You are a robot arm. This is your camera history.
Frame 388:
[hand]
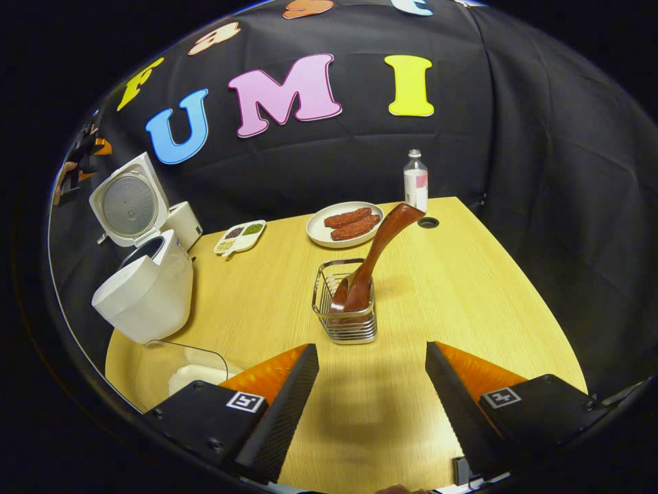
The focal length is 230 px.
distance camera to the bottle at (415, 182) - 47.2 cm
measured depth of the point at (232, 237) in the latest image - 63.7 cm
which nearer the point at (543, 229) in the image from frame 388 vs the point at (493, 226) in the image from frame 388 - the point at (543, 229) in the image from frame 388
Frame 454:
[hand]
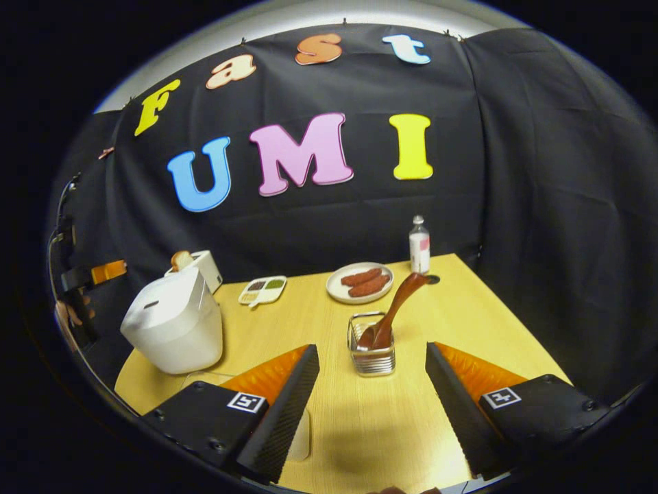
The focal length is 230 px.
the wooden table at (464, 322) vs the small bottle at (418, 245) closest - the wooden table
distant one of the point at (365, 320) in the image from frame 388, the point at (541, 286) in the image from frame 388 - the point at (541, 286) in the image from frame 388
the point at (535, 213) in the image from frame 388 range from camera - 48.8 cm
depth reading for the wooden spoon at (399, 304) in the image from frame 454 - 33.0 cm
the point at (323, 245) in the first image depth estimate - 49.3 cm
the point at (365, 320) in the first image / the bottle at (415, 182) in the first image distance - 38.9 cm
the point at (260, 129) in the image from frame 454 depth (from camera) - 67.2 cm
